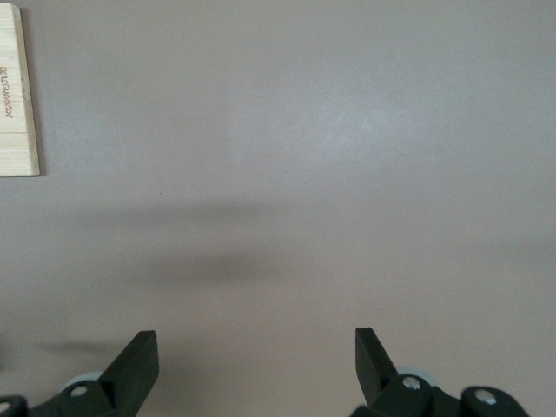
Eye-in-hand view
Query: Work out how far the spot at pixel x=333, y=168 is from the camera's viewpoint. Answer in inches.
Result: ~19.9 in.
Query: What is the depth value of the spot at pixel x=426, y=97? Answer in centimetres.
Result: ~49.0 cm.
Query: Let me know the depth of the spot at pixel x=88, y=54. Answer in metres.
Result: ~0.485 m.
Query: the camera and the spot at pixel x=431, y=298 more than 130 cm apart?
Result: Nope.
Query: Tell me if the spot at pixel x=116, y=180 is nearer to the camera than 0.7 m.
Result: Yep.
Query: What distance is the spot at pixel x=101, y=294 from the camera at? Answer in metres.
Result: ~0.538 m.
